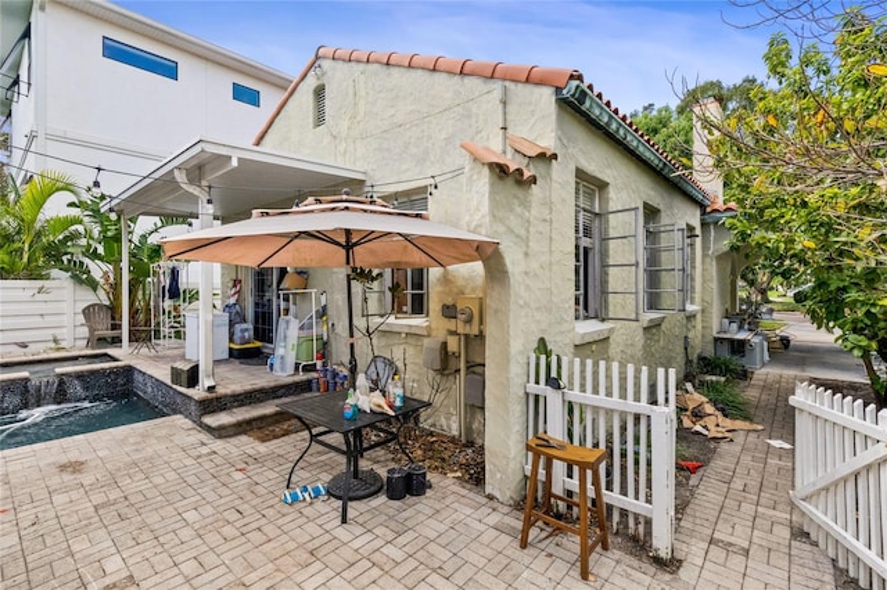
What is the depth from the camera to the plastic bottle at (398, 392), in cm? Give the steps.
Edge pixels: (397, 374), (398, 409)
Actual size across the line of sight ~ 39.6 cm
Apparent size = sqrt((398 - 397)**2 + (409 - 374)**2) = 35 px
Focal length ~ 420 px
Depth = focal length * actual size / apparent size = 420 * 39.6 / 35 = 475.2 cm
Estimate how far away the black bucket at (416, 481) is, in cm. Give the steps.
Edge pixels: (416, 463), (417, 496)
Actual size across the line of sight ~ 35.1 cm
Apparent size = sqrt((417 - 416)**2 + (496 - 463)**2) = 33 px
Depth = focal length * actual size / apparent size = 420 * 35.1 / 33 = 446.7 cm
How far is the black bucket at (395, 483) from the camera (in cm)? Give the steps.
Edge pixels: (396, 466), (396, 500)
Actual size across the line of sight ~ 35.8 cm
Apparent size = 500 - 466 = 34 px
Depth = focal length * actual size / apparent size = 420 * 35.8 / 34 = 442.2 cm
